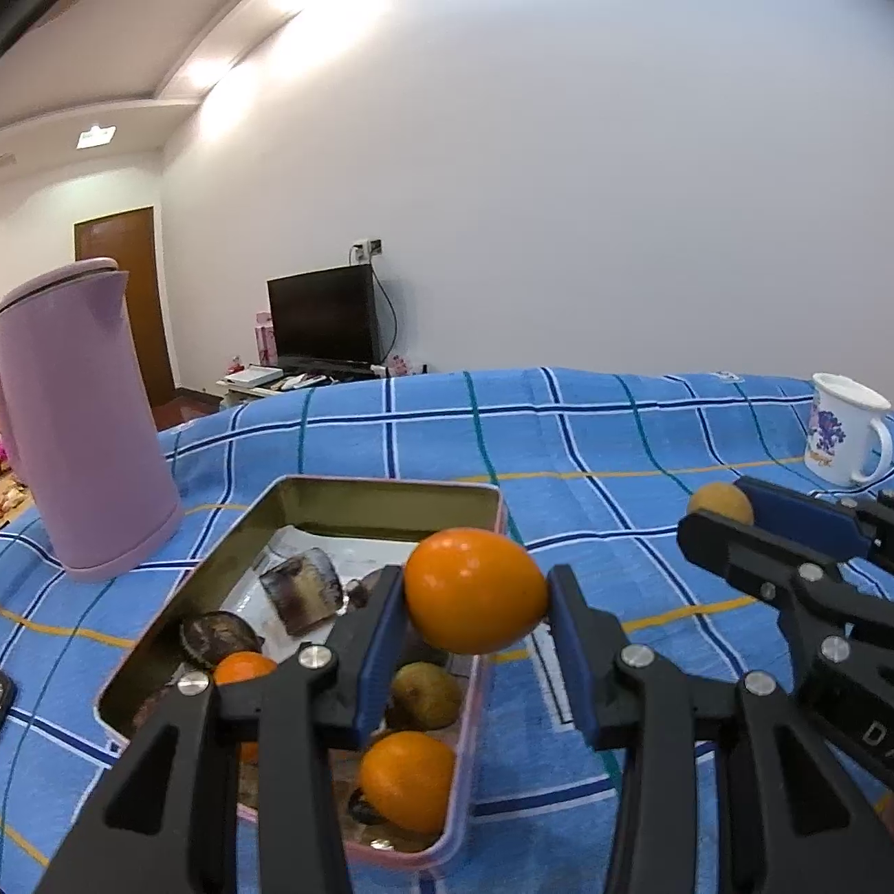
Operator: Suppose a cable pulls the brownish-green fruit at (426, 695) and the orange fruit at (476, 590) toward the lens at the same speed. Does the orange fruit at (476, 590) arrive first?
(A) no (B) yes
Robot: (B)
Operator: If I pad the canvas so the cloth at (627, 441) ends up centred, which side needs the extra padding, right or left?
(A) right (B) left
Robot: (A)
